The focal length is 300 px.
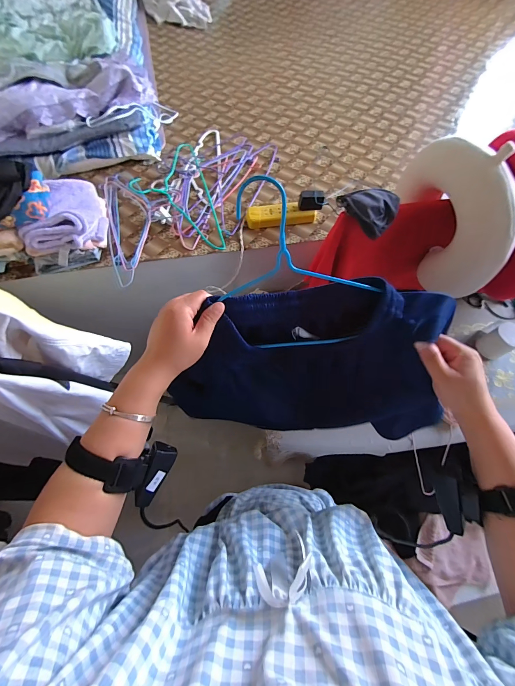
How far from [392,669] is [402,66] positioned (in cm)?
188.8

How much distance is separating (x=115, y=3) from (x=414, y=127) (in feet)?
4.96

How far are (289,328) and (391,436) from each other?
0.40 m

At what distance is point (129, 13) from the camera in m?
1.40

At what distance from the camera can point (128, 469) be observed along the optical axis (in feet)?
1.06

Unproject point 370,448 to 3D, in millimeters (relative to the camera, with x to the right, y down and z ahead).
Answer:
(325, 302, 861)

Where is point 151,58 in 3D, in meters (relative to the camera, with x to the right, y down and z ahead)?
(-0.472, -1.273, 1.328)

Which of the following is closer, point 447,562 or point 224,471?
point 447,562

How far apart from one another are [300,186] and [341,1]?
1474 mm

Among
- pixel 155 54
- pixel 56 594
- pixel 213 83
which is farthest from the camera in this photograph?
pixel 155 54

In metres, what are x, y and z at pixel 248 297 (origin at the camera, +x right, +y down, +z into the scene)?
(-0.012, -0.058, 0.379)

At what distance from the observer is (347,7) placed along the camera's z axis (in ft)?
5.03

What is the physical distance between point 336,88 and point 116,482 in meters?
1.57

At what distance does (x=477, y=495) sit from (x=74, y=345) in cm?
59.6

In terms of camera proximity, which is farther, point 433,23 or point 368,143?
point 433,23

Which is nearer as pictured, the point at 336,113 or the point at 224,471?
the point at 336,113

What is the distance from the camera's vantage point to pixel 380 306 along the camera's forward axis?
352 millimetres

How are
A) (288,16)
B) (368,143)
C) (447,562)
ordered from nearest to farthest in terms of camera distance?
(447,562), (368,143), (288,16)

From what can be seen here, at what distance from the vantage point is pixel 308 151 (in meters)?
1.04

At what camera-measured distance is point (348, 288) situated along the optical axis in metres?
0.36

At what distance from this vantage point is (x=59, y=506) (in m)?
0.29

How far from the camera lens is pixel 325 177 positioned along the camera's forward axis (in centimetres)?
97.8

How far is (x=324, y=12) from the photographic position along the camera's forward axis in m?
1.51
